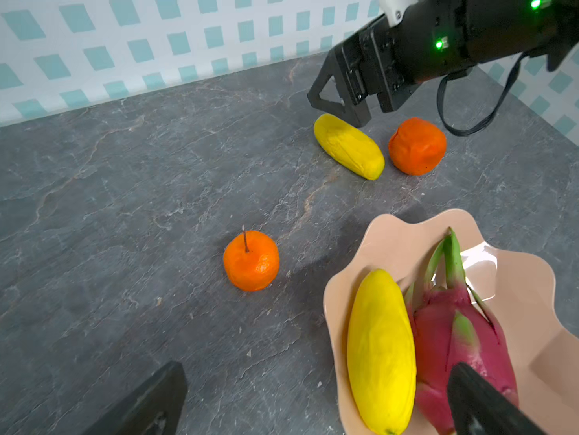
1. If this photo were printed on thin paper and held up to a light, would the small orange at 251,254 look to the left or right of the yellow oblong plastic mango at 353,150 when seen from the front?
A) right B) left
B
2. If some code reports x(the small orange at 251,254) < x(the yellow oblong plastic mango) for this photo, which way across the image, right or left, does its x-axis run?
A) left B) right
B
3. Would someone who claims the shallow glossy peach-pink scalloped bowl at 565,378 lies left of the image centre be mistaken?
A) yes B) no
A
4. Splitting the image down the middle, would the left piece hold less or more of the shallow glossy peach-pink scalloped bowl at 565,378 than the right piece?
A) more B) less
B
